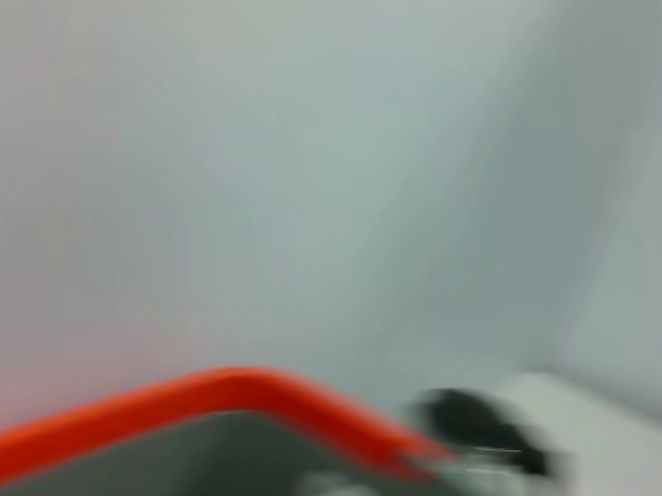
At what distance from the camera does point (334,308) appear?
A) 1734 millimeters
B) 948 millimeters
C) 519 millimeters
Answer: C) 519 millimeters
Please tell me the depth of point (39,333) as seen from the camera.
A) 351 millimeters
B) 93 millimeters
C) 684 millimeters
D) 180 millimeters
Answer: A) 351 millimeters
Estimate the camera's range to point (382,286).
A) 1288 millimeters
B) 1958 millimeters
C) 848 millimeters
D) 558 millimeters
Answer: D) 558 millimeters
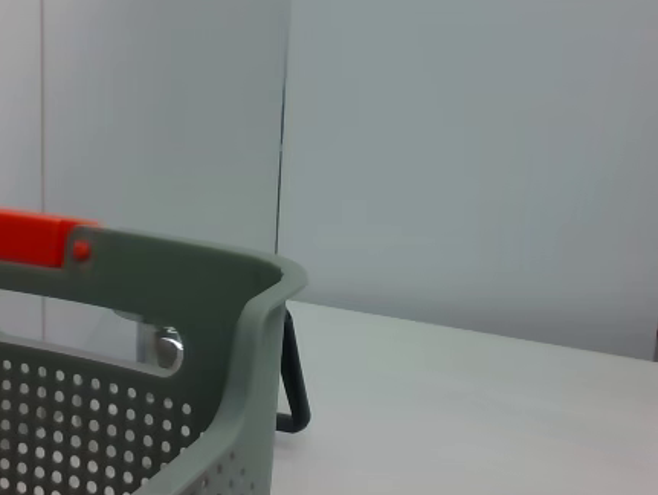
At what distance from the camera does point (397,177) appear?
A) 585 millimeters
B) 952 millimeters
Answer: B) 952 millimeters
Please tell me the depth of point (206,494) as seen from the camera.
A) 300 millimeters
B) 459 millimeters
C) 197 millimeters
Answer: A) 300 millimeters
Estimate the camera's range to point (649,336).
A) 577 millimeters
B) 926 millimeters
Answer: B) 926 millimeters
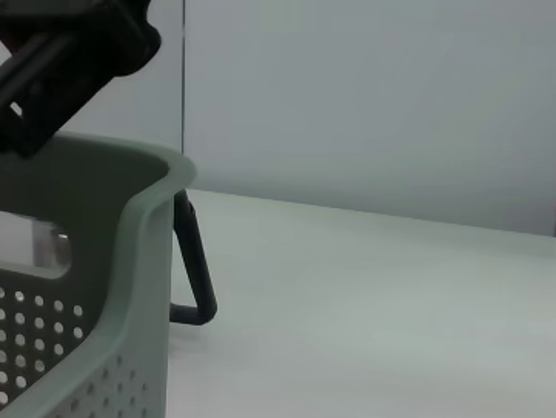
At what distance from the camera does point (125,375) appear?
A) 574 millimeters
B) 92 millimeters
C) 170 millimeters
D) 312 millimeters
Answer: D) 312 millimeters
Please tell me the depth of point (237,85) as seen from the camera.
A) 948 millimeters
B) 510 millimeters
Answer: A) 948 millimeters
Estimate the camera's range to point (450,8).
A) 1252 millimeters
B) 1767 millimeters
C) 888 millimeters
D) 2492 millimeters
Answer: C) 888 millimeters
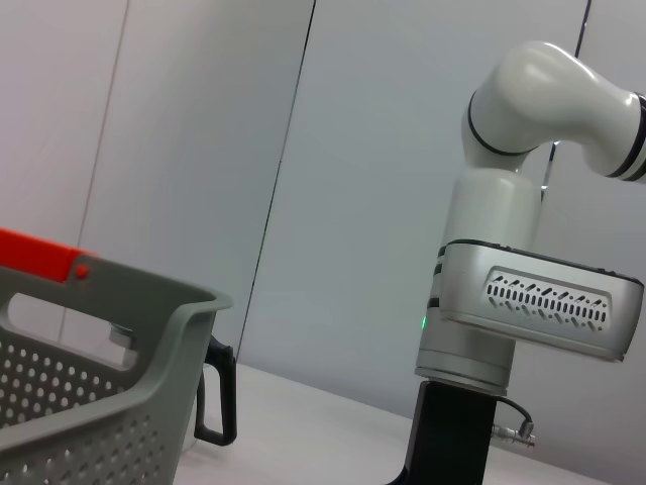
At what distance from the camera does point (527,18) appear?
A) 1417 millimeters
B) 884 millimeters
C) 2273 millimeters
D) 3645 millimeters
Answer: B) 884 millimeters
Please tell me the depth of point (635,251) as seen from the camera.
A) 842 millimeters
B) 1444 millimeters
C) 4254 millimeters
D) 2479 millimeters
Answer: A) 842 millimeters
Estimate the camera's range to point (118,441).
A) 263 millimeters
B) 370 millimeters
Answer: A) 263 millimeters
